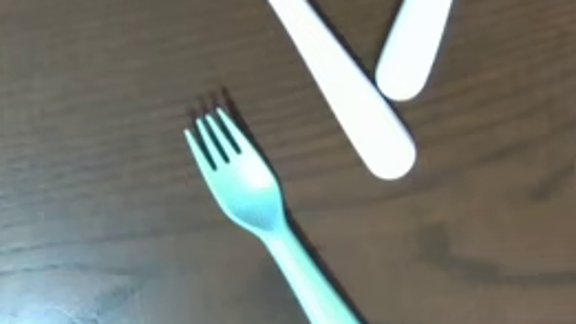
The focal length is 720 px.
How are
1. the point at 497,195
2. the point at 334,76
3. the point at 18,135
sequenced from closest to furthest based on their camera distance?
the point at 18,135 → the point at 334,76 → the point at 497,195

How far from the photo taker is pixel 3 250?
0.940ft

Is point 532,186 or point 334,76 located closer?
point 334,76

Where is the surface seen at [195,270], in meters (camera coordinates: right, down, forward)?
(-0.040, 0.047, 0.306)

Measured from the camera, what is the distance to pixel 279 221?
307mm

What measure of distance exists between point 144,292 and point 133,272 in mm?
10

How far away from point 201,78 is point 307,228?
0.259 ft

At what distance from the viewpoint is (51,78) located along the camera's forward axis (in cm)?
28.3

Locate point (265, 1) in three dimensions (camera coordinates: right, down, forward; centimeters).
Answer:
(-1.0, -6.6, 29.9)

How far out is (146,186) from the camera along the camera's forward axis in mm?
297

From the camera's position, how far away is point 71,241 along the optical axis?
293 millimetres

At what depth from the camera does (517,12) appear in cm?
32.4

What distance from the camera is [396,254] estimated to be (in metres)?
0.33

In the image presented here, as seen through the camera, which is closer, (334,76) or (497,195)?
(334,76)

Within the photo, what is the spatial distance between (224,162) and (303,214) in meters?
0.04

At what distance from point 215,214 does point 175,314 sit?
4.7cm

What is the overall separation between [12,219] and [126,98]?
7.0 cm

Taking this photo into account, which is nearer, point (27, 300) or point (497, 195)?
point (27, 300)

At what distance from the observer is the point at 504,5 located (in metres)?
0.32

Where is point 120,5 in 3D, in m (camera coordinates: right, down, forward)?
(-0.068, -0.064, 0.286)

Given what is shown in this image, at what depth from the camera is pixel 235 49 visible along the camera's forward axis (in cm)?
29.9

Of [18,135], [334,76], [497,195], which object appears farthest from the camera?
[497,195]

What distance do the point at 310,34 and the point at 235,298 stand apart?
117 mm
